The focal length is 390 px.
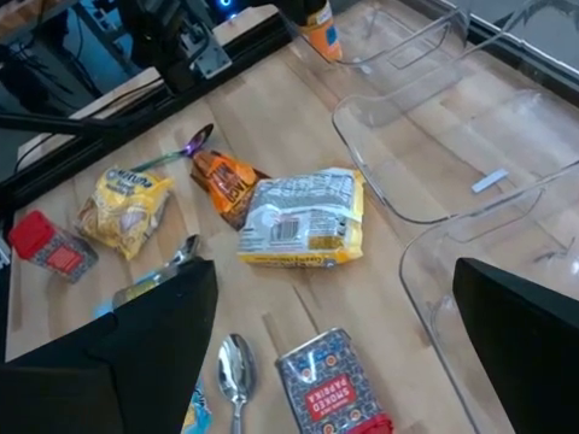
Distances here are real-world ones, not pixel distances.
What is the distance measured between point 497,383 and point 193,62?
654 mm

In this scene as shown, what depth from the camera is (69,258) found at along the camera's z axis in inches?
20.00

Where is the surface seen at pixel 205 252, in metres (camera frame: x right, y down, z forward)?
(-0.100, 0.043, 0.479)

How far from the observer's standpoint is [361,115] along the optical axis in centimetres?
50.9

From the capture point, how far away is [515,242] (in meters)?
0.35

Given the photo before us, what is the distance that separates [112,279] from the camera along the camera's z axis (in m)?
0.51

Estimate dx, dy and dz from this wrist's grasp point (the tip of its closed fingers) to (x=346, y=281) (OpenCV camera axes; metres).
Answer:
(0.042, 0.047, 0.285)

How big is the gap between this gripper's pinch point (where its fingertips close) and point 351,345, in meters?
0.23

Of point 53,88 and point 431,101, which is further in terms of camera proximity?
point 53,88

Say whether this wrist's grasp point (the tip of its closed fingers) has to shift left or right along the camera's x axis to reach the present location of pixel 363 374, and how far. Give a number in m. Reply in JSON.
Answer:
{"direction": "right", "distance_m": 0.042}

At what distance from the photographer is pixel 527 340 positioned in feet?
0.26

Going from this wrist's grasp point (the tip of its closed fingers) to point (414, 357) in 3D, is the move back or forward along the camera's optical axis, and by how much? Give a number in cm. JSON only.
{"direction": "forward", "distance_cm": 22.4}

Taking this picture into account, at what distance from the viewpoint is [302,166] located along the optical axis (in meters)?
0.50

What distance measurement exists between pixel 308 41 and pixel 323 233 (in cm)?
29.9

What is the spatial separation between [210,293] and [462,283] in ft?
0.23

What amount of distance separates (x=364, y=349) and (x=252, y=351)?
111 mm

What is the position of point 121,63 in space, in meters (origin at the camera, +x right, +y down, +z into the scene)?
(-1.028, -0.943, 2.435)

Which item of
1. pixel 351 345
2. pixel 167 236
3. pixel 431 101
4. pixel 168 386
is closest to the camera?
pixel 168 386

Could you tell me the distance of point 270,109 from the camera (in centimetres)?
58.2

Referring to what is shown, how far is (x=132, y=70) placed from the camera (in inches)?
97.27

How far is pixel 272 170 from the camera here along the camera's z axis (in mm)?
513

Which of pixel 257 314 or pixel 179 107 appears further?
pixel 179 107

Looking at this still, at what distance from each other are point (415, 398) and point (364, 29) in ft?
1.73

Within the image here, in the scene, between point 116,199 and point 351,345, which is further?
point 116,199

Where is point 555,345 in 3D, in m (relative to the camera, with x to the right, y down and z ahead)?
(0.051, 0.025, 0.072)

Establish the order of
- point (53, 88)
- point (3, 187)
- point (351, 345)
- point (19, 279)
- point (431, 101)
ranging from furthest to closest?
1. point (53, 88)
2. point (3, 187)
3. point (19, 279)
4. point (431, 101)
5. point (351, 345)

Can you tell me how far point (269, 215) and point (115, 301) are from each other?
19.2cm
